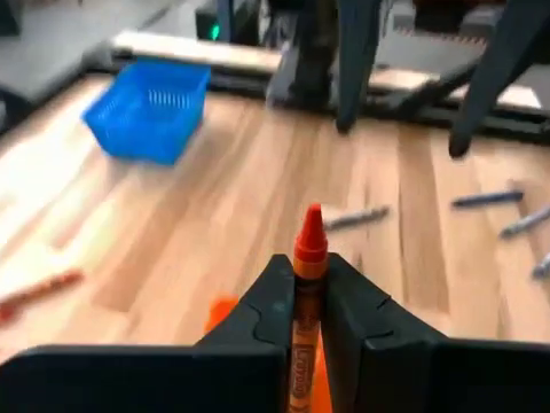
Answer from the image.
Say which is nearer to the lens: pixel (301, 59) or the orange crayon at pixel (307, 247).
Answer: the orange crayon at pixel (307, 247)
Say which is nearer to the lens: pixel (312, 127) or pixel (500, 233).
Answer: pixel (500, 233)
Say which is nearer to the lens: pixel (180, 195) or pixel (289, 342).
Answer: pixel (289, 342)
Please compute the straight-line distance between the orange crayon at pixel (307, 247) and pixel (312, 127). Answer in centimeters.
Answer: 45.5 cm
